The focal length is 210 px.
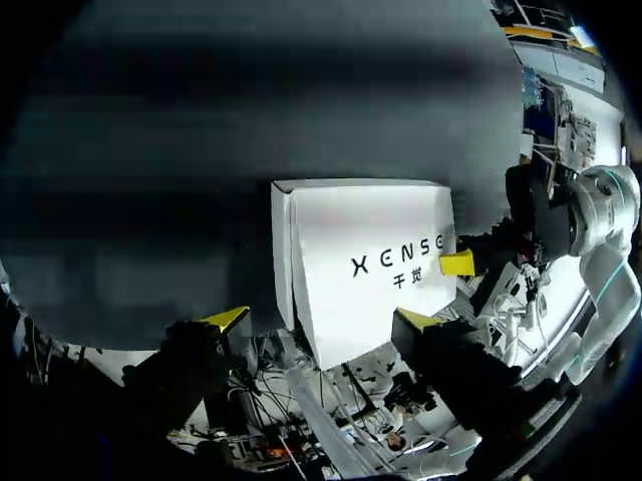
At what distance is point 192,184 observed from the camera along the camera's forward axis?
13.8 centimetres

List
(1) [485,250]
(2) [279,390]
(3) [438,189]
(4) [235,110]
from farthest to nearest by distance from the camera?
1. (2) [279,390]
2. (3) [438,189]
3. (1) [485,250]
4. (4) [235,110]

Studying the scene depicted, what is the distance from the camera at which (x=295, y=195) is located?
0.133m

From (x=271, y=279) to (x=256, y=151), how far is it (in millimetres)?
124

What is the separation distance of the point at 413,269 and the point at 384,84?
0.183m

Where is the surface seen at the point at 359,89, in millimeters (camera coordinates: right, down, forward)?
(34, -134, 158)

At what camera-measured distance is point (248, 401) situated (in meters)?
0.922

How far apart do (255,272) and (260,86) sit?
16.5 centimetres

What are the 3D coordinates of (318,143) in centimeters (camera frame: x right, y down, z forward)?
(-0.4, -7.8, 16.9)

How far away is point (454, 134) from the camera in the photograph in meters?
0.237

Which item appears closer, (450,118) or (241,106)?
(241,106)

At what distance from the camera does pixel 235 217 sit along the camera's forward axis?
0.545 feet

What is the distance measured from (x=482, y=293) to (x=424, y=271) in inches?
51.93

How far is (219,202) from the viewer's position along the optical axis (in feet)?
0.507

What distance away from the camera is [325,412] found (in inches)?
27.11

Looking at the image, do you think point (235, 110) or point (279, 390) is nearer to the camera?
point (235, 110)

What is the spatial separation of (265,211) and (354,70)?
0.153 meters

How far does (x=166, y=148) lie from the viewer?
0.380 feet

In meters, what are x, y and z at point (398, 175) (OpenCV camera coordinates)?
(0.086, -0.068, 0.223)

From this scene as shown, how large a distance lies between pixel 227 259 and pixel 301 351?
1195 millimetres

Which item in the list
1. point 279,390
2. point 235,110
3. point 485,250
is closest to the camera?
point 235,110

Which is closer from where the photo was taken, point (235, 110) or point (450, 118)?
point (235, 110)

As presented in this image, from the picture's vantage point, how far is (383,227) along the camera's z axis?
16.4cm
